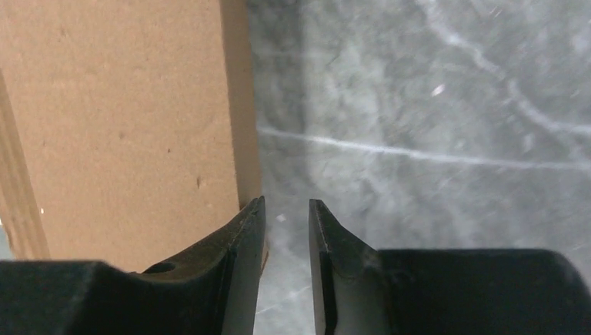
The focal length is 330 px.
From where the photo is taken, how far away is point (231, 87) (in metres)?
0.128

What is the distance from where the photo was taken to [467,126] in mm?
170

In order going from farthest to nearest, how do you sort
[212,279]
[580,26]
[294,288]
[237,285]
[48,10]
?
1. [294,288]
2. [580,26]
3. [48,10]
4. [237,285]
5. [212,279]

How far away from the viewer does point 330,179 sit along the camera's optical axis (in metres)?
0.184

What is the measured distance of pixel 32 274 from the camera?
0.033m

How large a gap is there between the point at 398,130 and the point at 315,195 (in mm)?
57

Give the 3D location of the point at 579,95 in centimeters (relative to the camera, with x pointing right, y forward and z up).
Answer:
(14.0, 16.0, 3.6)

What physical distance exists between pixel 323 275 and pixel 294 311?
145 millimetres

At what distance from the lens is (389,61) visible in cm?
16.5

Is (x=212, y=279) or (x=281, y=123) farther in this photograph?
(x=281, y=123)

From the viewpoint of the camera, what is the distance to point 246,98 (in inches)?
5.67

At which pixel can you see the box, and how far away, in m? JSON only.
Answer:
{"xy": [121, 120], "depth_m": 0.132}

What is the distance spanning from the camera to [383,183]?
0.597 feet

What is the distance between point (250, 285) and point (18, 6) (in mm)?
133

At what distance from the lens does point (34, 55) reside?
5.04 inches

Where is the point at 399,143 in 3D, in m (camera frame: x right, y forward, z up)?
(0.055, 0.175, 0.013)

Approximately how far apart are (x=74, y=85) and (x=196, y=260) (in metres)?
0.097

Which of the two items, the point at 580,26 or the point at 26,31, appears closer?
the point at 26,31
